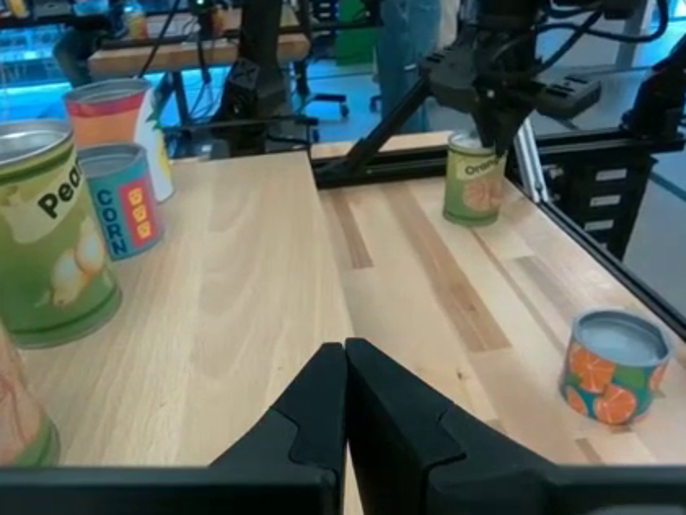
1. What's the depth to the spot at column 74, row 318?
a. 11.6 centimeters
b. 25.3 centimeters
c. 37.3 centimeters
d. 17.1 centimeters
b. 25.3 centimeters
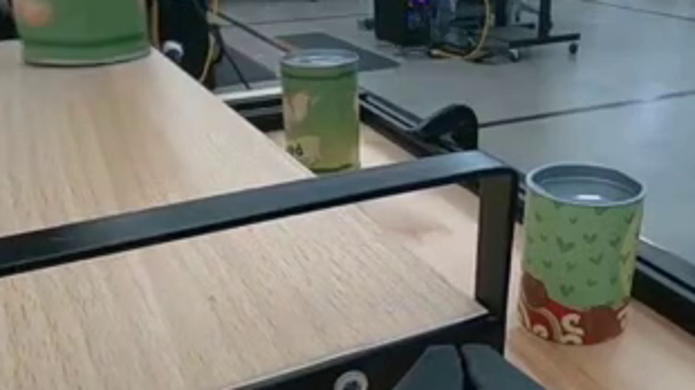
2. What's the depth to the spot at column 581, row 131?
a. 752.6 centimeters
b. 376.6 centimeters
b. 376.6 centimeters
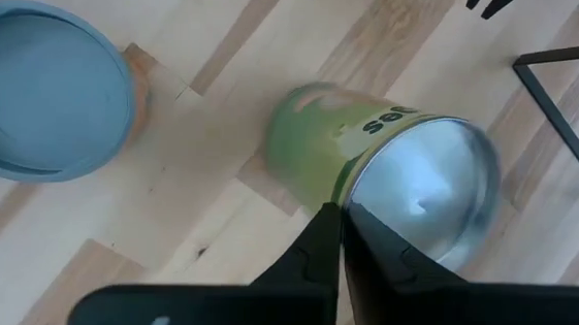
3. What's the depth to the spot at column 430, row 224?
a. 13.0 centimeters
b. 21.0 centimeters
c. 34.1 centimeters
a. 13.0 centimeters
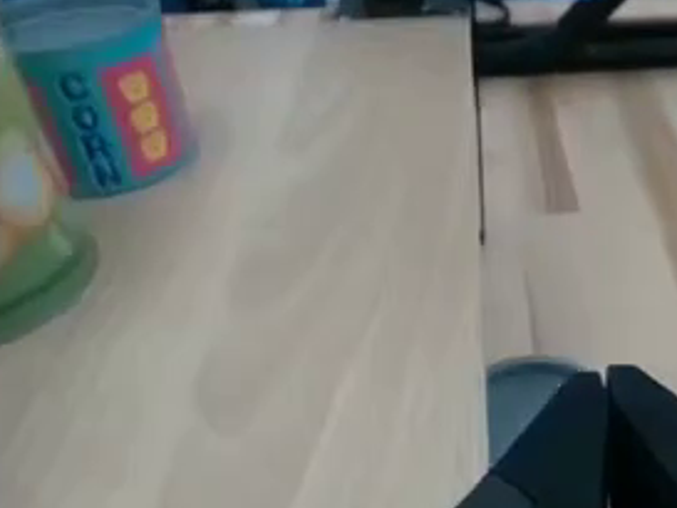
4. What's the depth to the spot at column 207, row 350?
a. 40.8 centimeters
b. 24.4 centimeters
b. 24.4 centimeters
